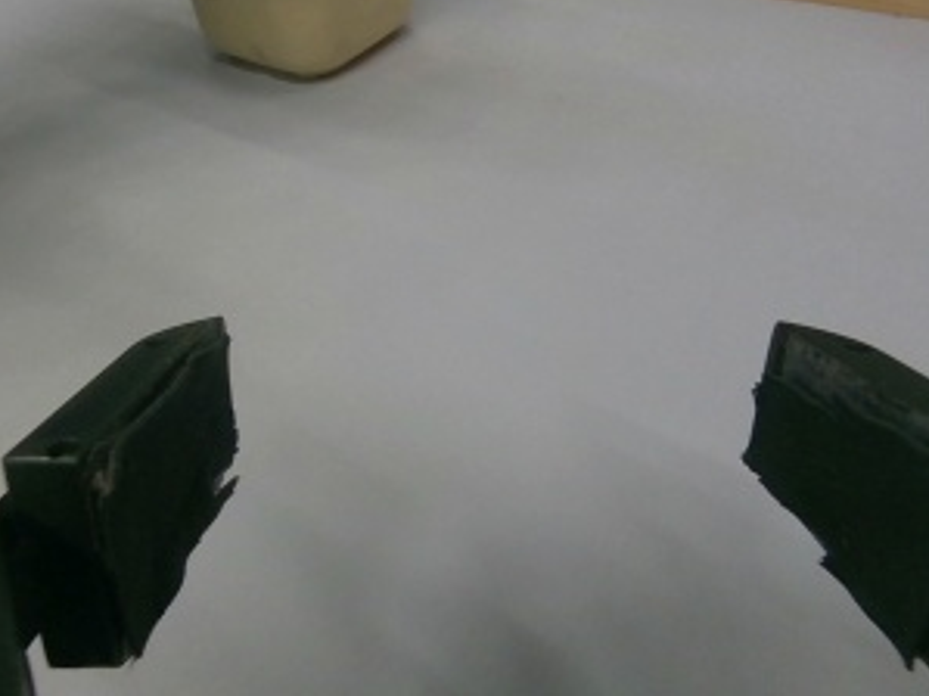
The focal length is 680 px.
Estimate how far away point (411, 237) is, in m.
0.22
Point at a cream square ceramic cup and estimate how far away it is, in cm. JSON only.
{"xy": [299, 7], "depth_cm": 27.5}
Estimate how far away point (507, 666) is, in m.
0.13
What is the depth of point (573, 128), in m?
0.26
